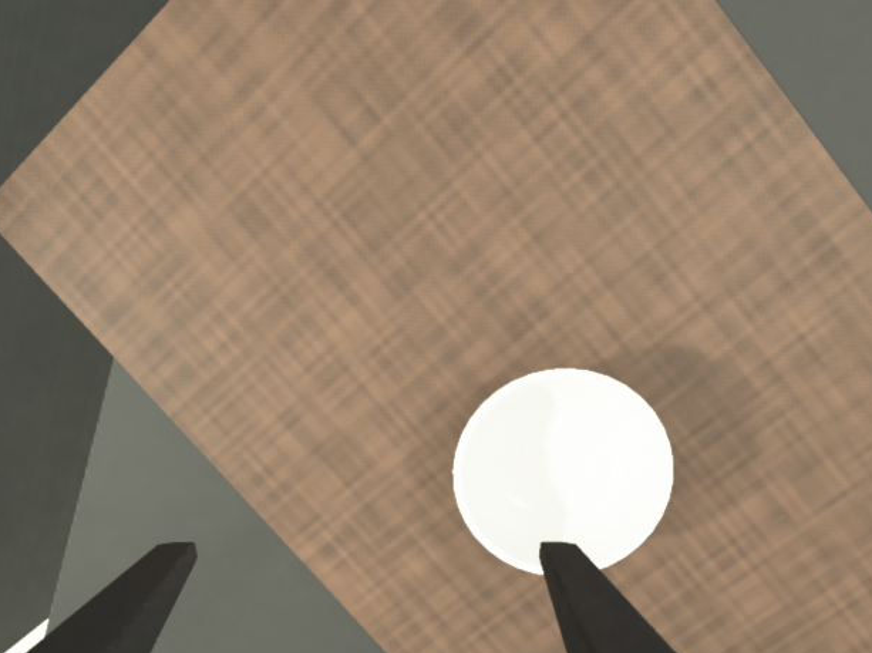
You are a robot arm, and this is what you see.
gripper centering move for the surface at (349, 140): left: 1 inch, then up: 4 inches
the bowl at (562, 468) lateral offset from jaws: right: 3 inches
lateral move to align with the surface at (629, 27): right: 4 inches
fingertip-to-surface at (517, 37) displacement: right: 2 inches, then up: 5 inches, then forward: 6 inches
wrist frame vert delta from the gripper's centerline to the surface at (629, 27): up: 5 inches
